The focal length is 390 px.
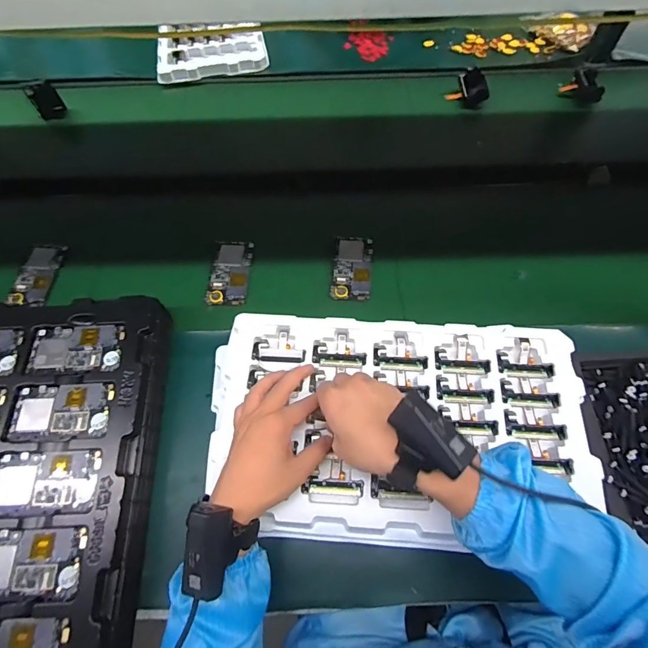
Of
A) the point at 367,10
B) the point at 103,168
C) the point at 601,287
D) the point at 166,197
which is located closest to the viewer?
the point at 367,10

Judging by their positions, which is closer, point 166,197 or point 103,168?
point 166,197

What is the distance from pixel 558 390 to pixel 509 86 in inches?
27.39

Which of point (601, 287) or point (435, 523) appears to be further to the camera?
point (601, 287)

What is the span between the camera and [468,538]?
0.344 metres

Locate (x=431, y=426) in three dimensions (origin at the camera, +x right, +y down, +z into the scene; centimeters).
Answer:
(8.5, 8.1, 30.8)

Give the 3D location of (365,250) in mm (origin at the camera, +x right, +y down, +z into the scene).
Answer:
(70, -125, 661)

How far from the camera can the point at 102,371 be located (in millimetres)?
515

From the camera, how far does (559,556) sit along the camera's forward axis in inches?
11.73

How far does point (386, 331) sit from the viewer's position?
51.1 cm

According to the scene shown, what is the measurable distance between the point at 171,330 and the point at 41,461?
0.737ft

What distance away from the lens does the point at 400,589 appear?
0.450m

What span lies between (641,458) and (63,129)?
1.141m

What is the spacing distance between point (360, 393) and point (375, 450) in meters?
0.057

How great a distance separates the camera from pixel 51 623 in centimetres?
40.3

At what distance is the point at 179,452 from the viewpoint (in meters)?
0.524

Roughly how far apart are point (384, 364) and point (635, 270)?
1.513 ft

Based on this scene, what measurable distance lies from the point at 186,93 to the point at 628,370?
973 mm

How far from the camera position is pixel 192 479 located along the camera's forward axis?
514 mm

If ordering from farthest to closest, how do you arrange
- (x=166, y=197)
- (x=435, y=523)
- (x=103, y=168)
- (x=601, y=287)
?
(x=103, y=168) → (x=166, y=197) → (x=601, y=287) → (x=435, y=523)

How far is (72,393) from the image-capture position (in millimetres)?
501

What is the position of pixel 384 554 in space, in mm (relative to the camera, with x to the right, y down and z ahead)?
(72, 275, 465)

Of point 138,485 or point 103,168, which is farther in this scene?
point 103,168
